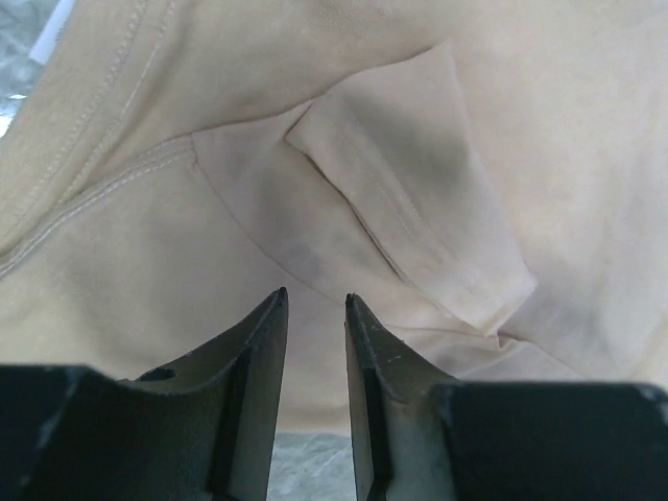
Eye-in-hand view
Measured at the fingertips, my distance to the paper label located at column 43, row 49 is 0.12 m.
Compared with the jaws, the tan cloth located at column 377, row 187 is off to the right.
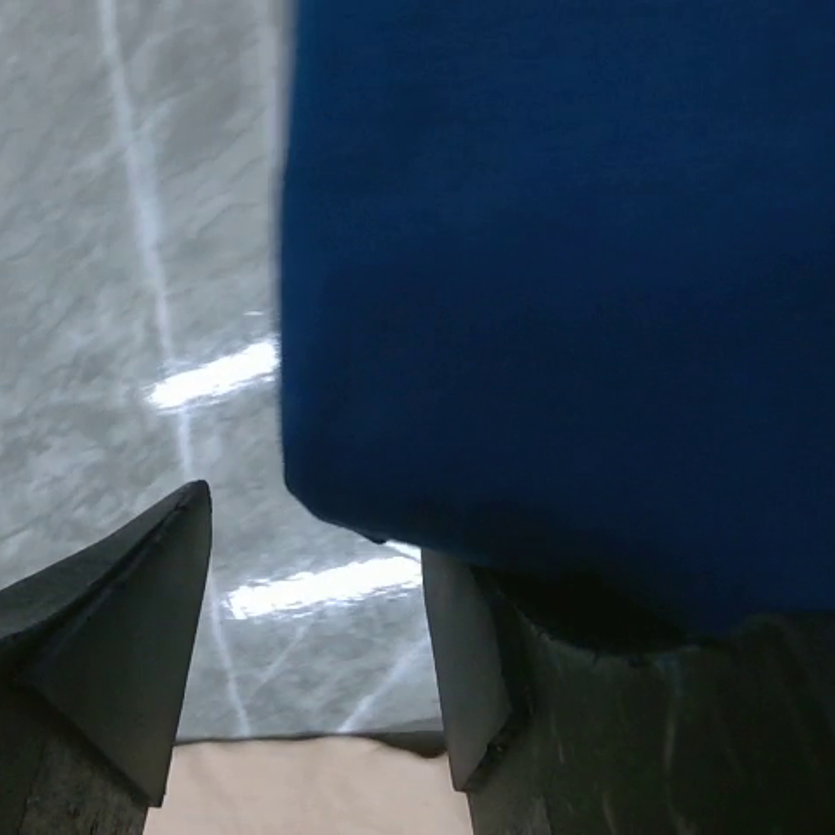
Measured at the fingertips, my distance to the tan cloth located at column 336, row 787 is 0.13 m.
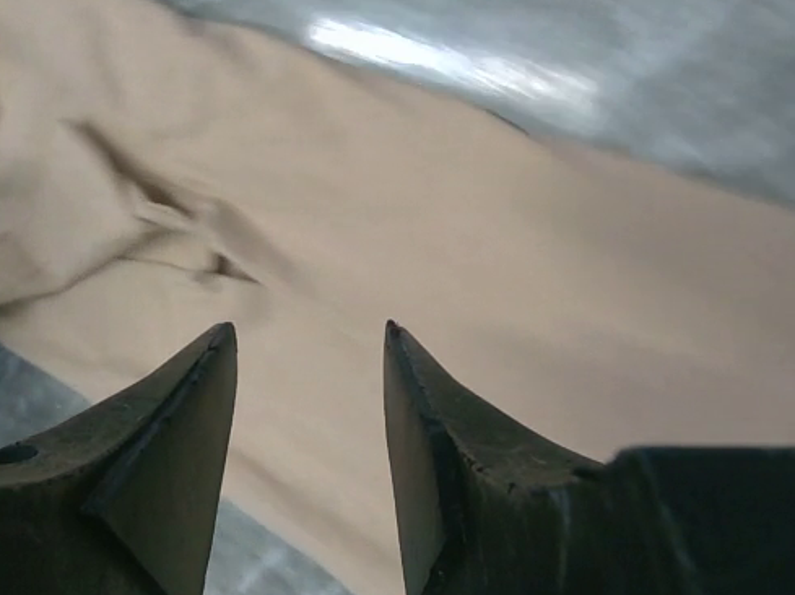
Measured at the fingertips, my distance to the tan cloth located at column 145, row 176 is 0.19 m.
